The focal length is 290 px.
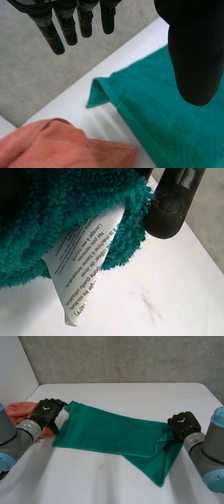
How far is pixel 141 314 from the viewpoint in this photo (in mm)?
328

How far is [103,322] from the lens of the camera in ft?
0.891

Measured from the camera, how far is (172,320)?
1.255 ft

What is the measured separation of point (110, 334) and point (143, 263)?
143mm

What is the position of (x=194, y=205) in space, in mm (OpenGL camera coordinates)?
(182, 105, -678)

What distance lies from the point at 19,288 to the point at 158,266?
0.841ft

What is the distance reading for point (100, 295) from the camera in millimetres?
286

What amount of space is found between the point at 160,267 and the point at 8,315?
0.276 meters

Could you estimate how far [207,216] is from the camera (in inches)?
26.75

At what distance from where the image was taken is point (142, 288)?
35.8 cm

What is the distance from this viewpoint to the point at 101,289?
0.292 metres

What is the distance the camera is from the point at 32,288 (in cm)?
22.1

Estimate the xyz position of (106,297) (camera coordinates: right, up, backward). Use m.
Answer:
(-0.006, -0.044, -0.293)

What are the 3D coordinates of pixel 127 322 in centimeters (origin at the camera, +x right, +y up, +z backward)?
(1.4, -7.0, -30.0)

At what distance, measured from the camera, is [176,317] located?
0.395 m

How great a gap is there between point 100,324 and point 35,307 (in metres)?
0.073
